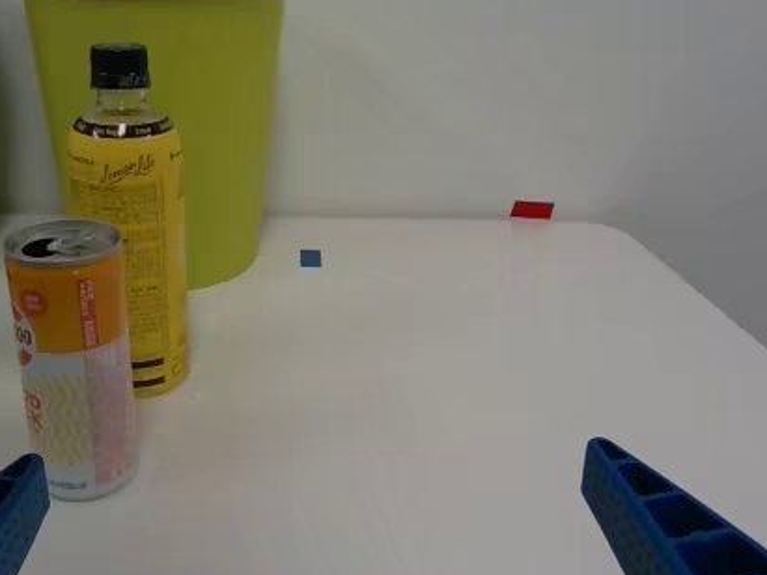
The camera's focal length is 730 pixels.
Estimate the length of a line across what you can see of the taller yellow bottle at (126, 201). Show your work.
Actual size ≈ 20.5 cm
Edge pixels: (118, 46), (138, 396)
Size in pixels = √((138 − 118)² + (396 − 46)²) = 351 px
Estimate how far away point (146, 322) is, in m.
0.426
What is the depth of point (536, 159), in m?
0.745
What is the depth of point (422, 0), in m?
0.667
